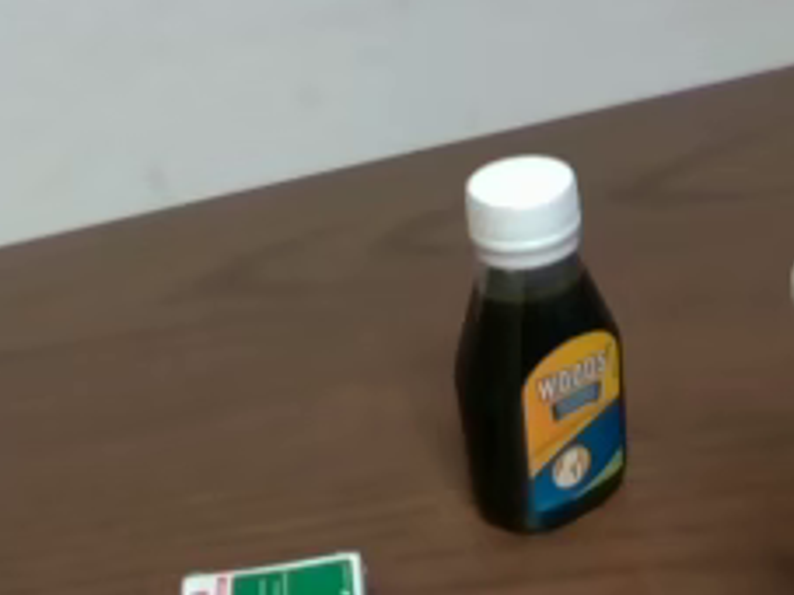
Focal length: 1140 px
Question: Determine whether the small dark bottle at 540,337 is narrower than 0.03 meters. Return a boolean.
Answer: false

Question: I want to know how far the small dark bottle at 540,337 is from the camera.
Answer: approx. 31.5 centimeters

